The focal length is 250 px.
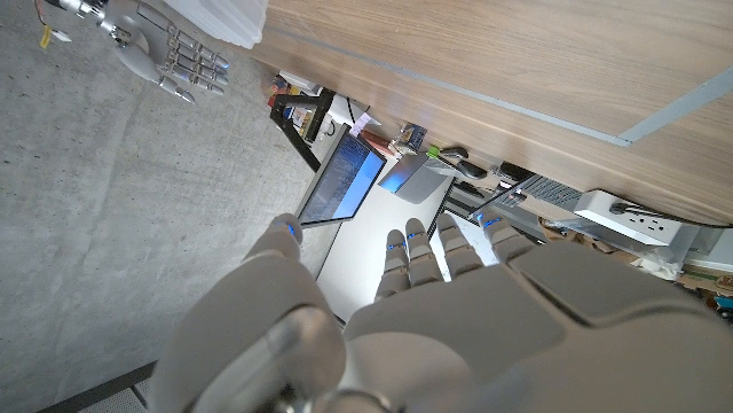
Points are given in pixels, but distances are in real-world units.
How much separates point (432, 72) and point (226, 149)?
1.191 m

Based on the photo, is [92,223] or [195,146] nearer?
[92,223]

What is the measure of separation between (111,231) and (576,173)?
59.55 inches

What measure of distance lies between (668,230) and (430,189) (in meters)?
1.569

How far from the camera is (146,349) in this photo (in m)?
1.363

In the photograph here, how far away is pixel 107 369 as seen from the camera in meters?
1.222

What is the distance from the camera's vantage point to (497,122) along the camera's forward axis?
464 millimetres

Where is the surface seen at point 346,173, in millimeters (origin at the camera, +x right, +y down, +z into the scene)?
(-85, -168, 1018)

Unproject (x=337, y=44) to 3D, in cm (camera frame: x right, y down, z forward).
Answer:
(-5.9, -31.4, 49.6)

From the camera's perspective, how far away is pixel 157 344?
4.648 feet

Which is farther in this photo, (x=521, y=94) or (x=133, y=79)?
(x=133, y=79)

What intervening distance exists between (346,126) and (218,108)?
73.9 cm

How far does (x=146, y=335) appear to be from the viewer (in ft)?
4.347

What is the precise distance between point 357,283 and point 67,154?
224.5 centimetres

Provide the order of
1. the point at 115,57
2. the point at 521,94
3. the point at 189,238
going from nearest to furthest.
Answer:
1. the point at 521,94
2. the point at 115,57
3. the point at 189,238

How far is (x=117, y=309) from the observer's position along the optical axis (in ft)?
3.751

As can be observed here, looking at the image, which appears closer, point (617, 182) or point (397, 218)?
point (617, 182)

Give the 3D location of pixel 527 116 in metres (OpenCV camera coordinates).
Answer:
(0.250, -0.148, 0.398)

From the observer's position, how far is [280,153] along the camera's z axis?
1.589 metres

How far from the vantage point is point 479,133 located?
55.7cm

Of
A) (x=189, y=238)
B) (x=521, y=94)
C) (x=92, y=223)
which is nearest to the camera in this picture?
(x=521, y=94)

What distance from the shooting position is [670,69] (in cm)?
21.9

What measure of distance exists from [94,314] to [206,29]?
129.4 cm
